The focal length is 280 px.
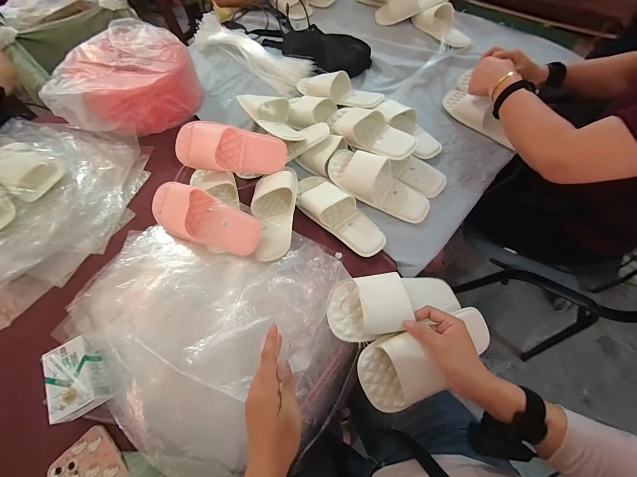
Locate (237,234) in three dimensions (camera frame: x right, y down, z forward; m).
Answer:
(-0.157, -0.007, 0.539)

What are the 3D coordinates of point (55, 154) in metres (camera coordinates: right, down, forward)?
(-0.562, -0.179, 0.597)

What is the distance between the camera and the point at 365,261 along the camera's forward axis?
0.55m

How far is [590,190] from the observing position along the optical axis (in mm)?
557

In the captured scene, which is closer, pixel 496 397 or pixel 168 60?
pixel 496 397

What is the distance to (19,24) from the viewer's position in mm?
953

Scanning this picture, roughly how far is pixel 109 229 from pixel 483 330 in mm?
741

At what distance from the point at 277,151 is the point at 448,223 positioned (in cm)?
38.9

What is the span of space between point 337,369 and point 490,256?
54.5 cm

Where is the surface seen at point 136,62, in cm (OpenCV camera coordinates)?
(-42.2, -40.9, 64.9)

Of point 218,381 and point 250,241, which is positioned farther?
point 250,241

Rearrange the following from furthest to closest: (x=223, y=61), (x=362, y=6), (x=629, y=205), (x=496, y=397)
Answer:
1. (x=362, y=6)
2. (x=223, y=61)
3. (x=629, y=205)
4. (x=496, y=397)

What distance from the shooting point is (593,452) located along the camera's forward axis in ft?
0.99

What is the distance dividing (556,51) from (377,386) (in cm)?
98.8

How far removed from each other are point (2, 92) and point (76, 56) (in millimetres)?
267

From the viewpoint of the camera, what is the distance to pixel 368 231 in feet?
1.87

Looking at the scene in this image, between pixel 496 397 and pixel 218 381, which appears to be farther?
pixel 218 381

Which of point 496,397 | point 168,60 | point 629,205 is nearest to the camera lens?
point 496,397

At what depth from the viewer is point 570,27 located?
31.38 inches

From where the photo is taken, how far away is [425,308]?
0.40m

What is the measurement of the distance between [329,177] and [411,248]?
22.9 centimetres

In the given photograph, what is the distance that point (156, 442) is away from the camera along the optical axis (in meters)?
0.40

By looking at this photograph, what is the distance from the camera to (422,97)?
0.72 meters
